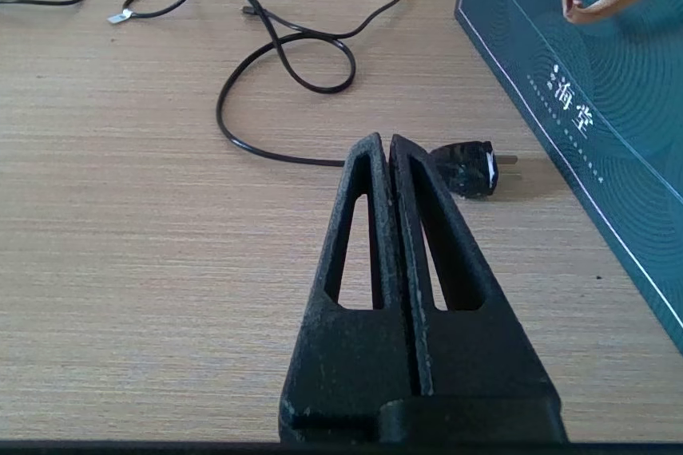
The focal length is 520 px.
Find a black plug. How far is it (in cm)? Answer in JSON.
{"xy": [466, 160], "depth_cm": 27.0}
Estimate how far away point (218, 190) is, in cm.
28.0
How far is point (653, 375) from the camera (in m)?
0.215
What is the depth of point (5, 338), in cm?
22.3
